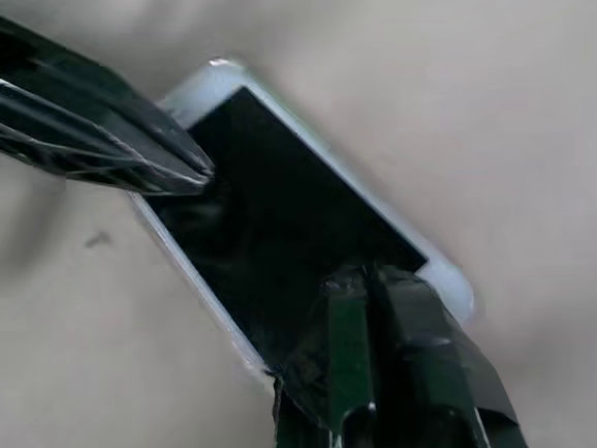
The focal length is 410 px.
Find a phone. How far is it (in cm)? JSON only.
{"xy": [266, 274], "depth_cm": 11.2}
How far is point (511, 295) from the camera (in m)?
0.10
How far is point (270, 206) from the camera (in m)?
0.12
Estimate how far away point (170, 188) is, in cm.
12.0
